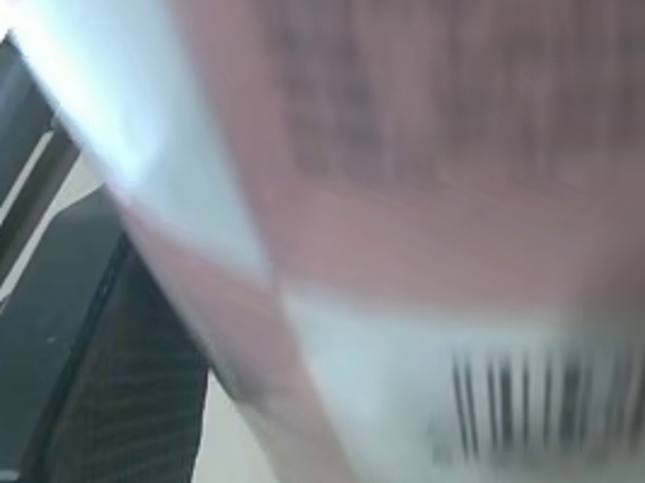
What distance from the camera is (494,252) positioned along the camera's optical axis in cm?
5.8

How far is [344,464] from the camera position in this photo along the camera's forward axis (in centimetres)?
6.7

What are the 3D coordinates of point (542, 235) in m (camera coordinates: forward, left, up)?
(0.056, -0.013, 0.000)

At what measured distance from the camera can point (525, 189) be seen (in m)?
0.053

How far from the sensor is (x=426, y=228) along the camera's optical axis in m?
0.058

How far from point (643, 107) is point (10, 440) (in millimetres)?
42

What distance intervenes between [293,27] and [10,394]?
30mm

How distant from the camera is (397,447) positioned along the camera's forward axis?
62 mm

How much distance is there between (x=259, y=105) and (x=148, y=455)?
0.031 m

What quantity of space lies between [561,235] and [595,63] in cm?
1.3

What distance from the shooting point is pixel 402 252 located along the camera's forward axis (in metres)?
0.060

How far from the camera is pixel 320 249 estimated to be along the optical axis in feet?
0.202

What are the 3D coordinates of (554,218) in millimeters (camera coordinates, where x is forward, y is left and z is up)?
(55, -14, 1)

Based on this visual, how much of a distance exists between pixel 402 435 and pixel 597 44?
0.092ft

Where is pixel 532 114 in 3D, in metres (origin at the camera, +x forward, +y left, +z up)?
(0.050, -0.011, 0.007)

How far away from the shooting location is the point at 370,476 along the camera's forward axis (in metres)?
0.066

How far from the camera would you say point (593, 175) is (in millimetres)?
52
